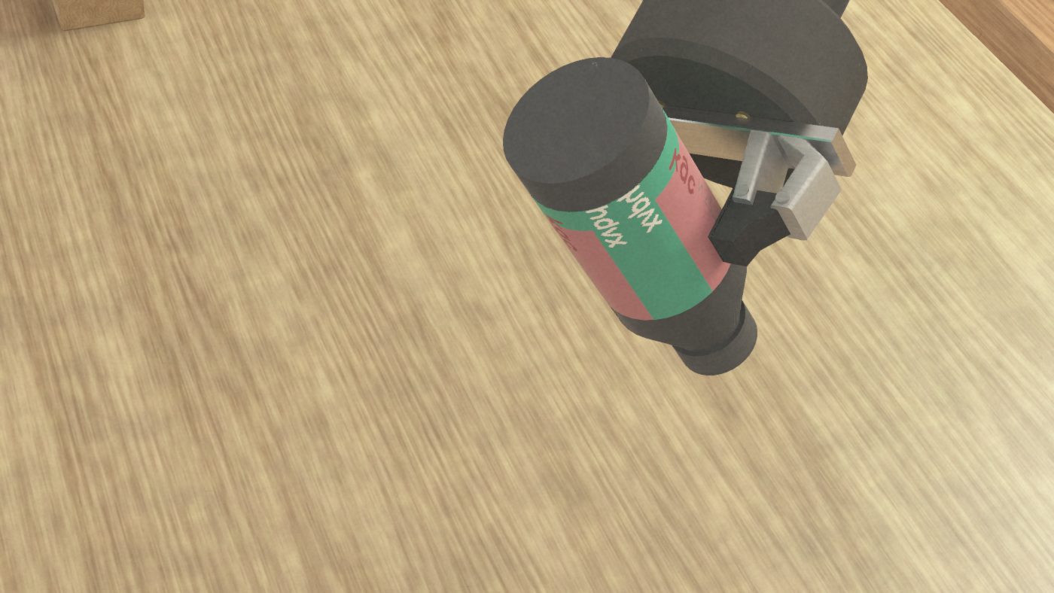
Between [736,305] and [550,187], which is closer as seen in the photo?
[550,187]

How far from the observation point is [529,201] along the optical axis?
228.9 cm

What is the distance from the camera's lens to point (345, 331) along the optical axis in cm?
209.3

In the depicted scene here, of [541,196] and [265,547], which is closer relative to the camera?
[541,196]

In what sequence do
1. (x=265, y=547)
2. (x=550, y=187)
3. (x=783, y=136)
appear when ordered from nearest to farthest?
(x=550, y=187) → (x=783, y=136) → (x=265, y=547)

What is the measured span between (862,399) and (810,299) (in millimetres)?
171

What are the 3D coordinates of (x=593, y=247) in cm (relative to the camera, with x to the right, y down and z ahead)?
(2.1, -1.6, 59.1)

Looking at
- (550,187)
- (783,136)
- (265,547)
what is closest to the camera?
(550,187)

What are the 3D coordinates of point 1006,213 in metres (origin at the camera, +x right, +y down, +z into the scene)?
(0.598, -0.104, 2.304)

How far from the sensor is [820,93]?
2.016 ft

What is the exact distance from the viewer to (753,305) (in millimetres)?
2153

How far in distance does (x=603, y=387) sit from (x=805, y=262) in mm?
340

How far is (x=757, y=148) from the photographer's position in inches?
24.08

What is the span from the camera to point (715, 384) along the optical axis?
2.046m

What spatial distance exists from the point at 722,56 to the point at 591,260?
80mm

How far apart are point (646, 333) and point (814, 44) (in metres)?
0.112

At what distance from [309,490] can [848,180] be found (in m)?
0.847

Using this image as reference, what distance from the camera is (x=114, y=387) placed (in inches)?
79.14

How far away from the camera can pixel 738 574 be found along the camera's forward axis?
1837mm

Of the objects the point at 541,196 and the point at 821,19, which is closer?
the point at 541,196

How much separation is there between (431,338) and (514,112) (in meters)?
1.506

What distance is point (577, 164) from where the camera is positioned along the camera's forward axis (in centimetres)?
56.5

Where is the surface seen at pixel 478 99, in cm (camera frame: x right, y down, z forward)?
(-6.5, -26.2, 245.4)
